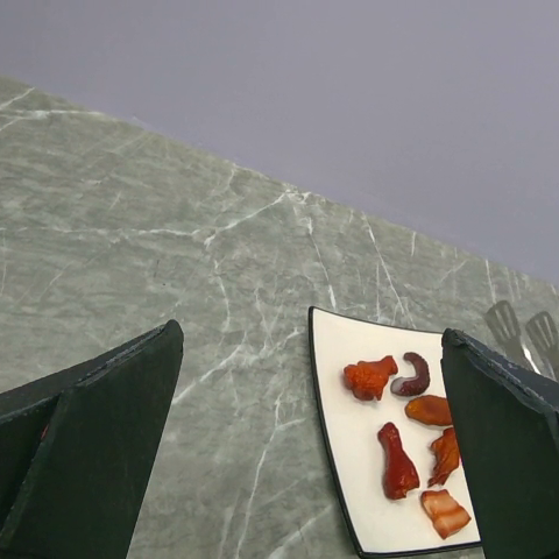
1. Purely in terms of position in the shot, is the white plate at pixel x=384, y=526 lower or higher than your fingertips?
In the shot, the white plate at pixel x=384, y=526 appears lower than the fingertips.
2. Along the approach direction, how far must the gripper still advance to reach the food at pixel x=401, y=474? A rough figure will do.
Close to 32 mm.
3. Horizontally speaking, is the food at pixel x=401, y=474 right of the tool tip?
Yes.
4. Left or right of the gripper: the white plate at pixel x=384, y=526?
Right.
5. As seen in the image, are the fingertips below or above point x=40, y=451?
In the image, the fingertips are above point x=40, y=451.
